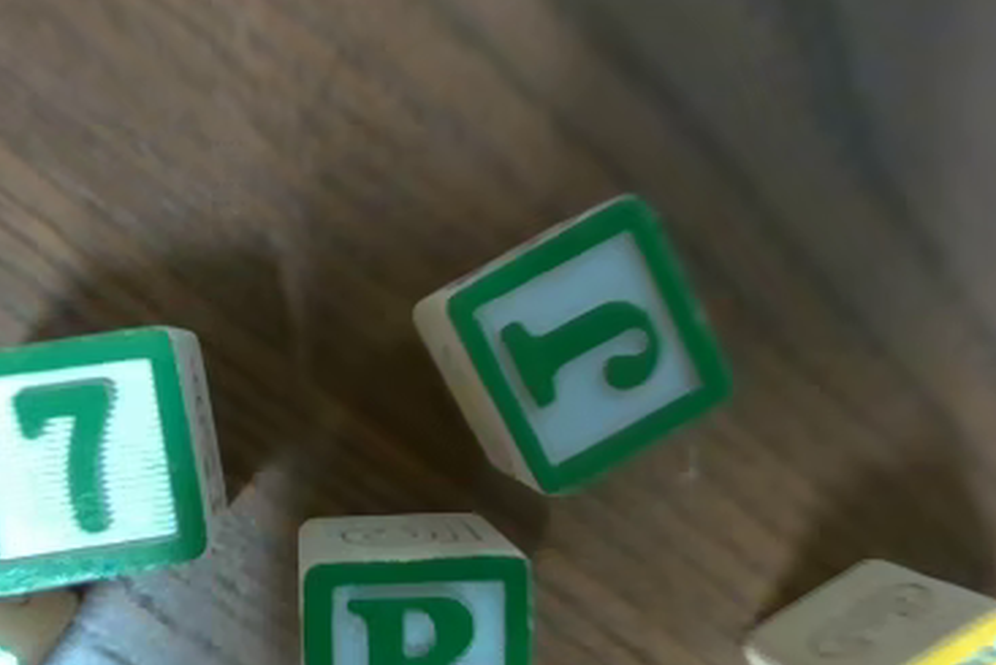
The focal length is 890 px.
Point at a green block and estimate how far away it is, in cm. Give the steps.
Position in the image: (568, 340)
Edges: (523, 248), (634, 454)
Apparent size = √((634 - 523)² + (454 - 248)²) = 234 px
Physical size ≈ 3.0 cm
Depth = focal length · physical size / apparent size = 890 · 3.0 / 234 = 11.4 cm
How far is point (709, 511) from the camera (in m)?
0.149
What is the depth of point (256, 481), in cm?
14.0
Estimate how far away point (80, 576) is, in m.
0.109
